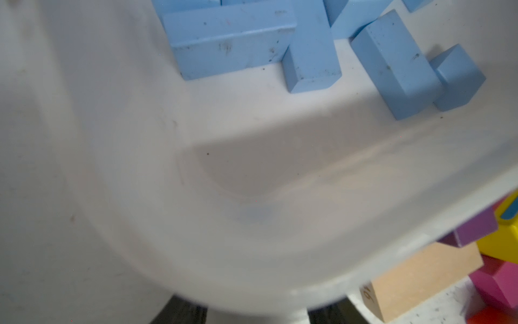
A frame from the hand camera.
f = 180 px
[request] What's the real length of the blue building block located at (403, 77), longest dimension, in centimetres? Answer in JSON.
[reply] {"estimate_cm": 6.1}
[request] How far apart, point to point, are the blue building block located at (403, 77) and the white bin located at (261, 195), in centimetres? Answer in JSON.
[reply] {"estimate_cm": 11.2}
